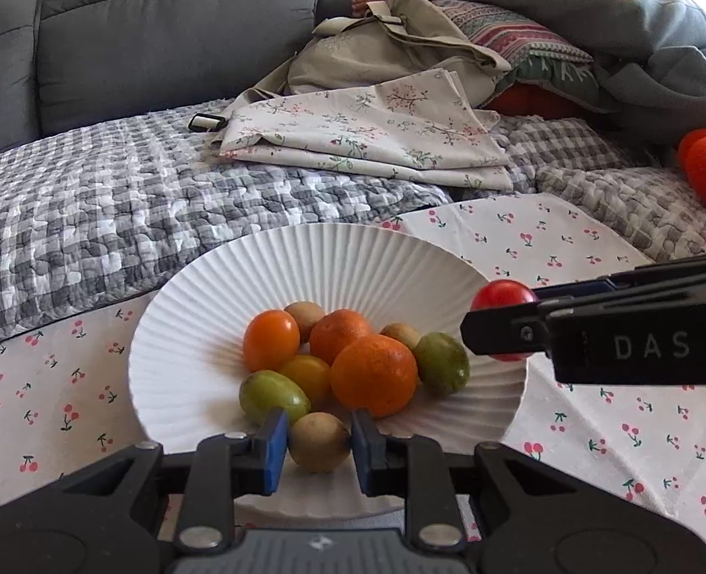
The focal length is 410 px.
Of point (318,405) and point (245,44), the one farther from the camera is point (245,44).
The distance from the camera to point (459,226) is 35.1 cm.
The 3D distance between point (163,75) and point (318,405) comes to 68.4 cm.
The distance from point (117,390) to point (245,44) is 67.6 cm.
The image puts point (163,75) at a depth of 60.8 cm.
